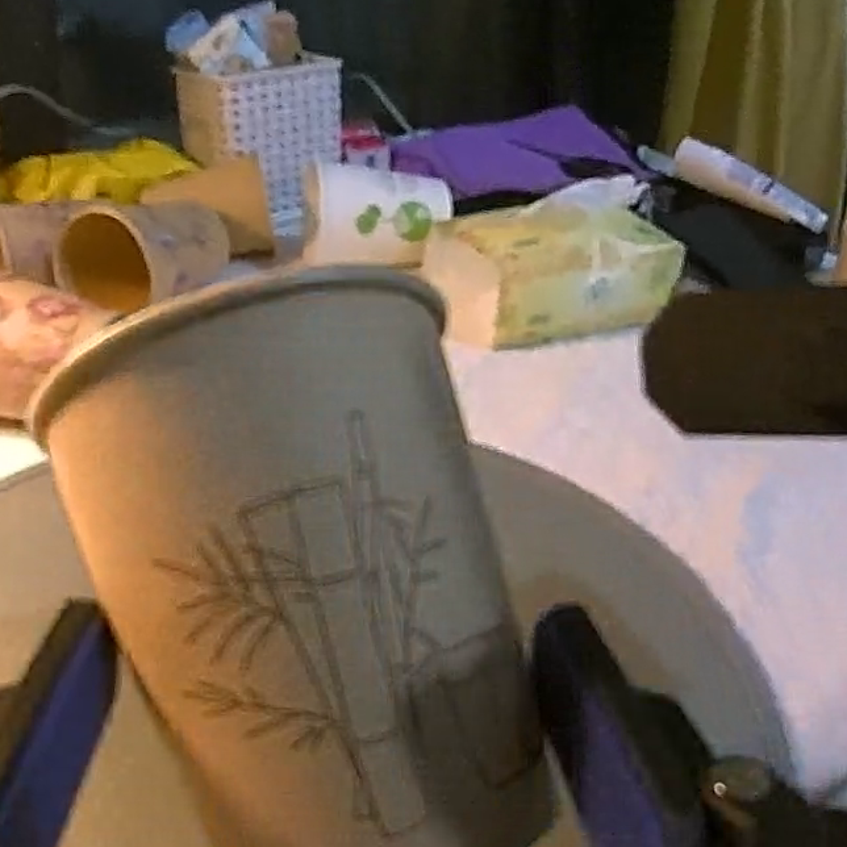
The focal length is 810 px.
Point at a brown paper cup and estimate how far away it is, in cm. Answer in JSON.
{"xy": [261, 454], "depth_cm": 10.1}
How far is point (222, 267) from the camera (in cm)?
50.5
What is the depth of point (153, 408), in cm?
10.4
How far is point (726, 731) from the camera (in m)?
0.201
